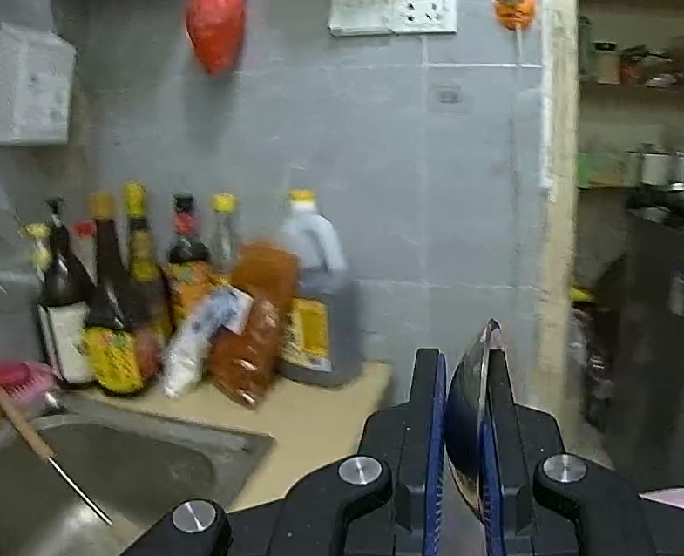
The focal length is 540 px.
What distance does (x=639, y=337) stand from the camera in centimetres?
128.0

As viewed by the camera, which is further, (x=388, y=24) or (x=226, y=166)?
(x=226, y=166)

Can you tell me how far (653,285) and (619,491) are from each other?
4.398 ft

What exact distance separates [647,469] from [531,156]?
1.025 metres

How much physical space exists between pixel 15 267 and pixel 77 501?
1.091ft

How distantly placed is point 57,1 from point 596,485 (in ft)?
3.027

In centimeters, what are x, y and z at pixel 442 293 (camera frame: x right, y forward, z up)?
(13.5, 72.1, -2.1)

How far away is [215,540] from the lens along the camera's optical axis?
0.236 feet

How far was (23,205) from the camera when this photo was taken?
0.693m

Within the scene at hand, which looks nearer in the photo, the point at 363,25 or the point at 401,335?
the point at 363,25

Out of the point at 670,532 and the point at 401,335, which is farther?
the point at 401,335

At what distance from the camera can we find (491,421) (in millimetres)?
91

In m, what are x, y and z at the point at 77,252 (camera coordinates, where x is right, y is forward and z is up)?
(-0.377, 0.695, 0.027)

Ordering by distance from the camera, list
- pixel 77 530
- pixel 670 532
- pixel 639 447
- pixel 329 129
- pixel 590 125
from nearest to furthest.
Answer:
pixel 670 532
pixel 77 530
pixel 329 129
pixel 639 447
pixel 590 125

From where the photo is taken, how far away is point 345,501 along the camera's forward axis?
0.252ft

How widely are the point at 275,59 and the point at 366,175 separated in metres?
0.210

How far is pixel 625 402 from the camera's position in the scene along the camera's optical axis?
1409 millimetres

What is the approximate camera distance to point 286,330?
68.8 cm

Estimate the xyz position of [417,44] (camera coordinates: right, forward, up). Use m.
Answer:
(0.090, 0.644, 0.302)

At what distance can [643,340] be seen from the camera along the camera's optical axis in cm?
126.5

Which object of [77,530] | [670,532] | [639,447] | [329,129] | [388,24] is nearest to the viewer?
[670,532]

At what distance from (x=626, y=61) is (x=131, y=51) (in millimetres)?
1697

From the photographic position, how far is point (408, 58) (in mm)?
652
